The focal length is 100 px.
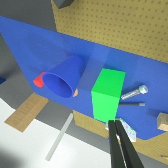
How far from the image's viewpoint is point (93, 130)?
584mm

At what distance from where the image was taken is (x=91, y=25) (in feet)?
0.598

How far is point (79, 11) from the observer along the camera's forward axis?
17.5 centimetres

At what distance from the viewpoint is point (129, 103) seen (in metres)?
0.276

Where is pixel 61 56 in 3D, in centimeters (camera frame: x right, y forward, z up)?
(-6.0, 26.8, 7.5)

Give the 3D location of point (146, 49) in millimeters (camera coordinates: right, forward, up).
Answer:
(114, 169, 62)

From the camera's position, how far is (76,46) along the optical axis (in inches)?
8.89

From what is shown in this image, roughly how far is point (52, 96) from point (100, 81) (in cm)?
33.5

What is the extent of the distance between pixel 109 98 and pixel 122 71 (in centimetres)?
7.9

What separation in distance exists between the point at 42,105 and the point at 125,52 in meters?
2.365

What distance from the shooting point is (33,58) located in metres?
0.328

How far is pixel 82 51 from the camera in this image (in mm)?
229

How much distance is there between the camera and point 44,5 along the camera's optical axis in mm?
881

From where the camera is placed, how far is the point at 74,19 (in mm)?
189

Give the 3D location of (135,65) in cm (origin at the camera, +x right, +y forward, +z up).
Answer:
(10.8, 19.5, 3.9)

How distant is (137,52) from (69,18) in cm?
14.7
